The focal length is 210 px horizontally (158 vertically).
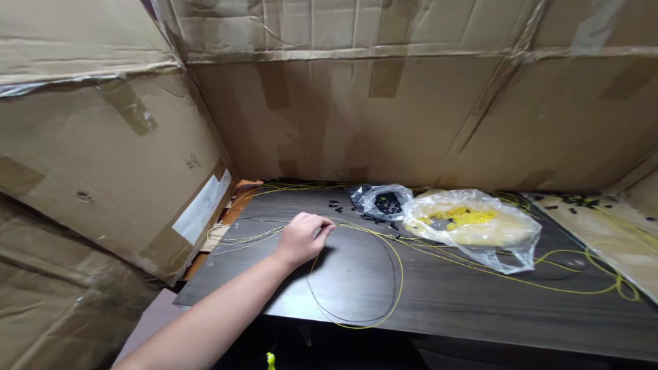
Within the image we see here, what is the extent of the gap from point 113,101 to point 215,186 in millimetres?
287

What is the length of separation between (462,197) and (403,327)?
1.284 ft

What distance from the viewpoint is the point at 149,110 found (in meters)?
0.34

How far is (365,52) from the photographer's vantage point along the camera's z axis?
0.42m

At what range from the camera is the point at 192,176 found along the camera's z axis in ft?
1.40

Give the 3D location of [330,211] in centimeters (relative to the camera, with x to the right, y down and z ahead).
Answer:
(0.2, 9.2, 54.7)

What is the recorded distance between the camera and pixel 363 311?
31.0 cm

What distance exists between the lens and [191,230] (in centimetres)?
41.6

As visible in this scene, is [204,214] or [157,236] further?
[204,214]

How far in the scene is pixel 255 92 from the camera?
0.49 m

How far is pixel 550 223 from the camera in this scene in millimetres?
533

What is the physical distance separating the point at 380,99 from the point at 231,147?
0.42 m

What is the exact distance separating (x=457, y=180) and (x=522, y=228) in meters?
0.21

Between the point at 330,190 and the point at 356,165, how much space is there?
120 millimetres

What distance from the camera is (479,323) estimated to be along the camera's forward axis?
0.986ft

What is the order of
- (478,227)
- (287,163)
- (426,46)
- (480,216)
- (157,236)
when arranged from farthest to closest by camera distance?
(287,163)
(480,216)
(478,227)
(426,46)
(157,236)

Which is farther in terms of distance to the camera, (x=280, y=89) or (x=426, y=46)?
(x=280, y=89)

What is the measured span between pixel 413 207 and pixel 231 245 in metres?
0.44

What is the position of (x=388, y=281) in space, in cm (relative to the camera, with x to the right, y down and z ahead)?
(10.5, 22.8, 36.4)

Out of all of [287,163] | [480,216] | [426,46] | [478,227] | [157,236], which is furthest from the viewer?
[287,163]

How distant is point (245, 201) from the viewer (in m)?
0.61

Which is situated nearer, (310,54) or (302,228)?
(302,228)

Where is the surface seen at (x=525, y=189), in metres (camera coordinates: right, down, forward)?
(0.557, 0.021, 0.647)
